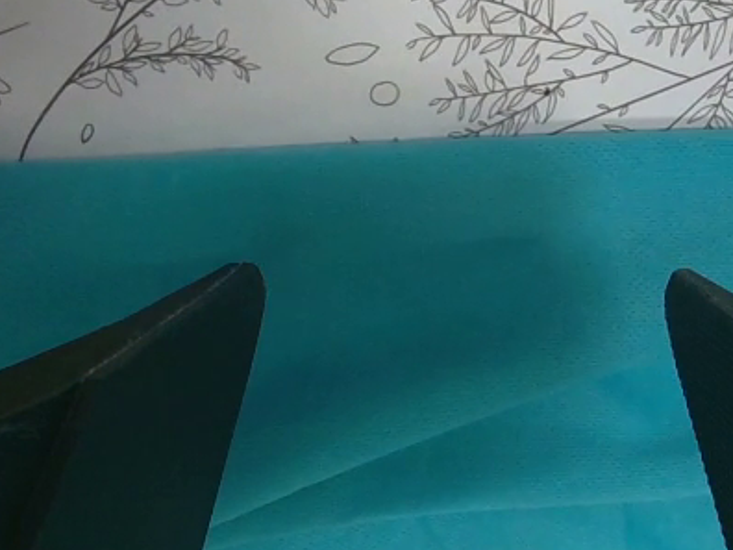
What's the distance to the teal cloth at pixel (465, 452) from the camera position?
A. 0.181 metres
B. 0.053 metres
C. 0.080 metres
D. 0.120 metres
A
